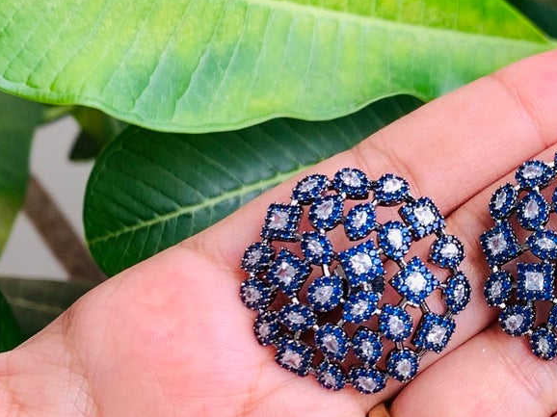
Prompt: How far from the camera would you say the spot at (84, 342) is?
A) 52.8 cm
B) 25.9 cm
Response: B) 25.9 cm

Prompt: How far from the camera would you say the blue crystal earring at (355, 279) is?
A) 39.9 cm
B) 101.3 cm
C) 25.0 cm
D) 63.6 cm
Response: C) 25.0 cm

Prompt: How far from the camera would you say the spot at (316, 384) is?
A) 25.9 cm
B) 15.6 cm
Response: A) 25.9 cm

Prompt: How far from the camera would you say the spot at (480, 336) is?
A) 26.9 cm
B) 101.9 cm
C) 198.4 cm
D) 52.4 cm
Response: A) 26.9 cm

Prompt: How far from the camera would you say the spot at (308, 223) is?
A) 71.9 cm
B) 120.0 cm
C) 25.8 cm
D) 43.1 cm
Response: C) 25.8 cm

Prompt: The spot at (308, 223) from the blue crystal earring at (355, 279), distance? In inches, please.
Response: 0.6 in

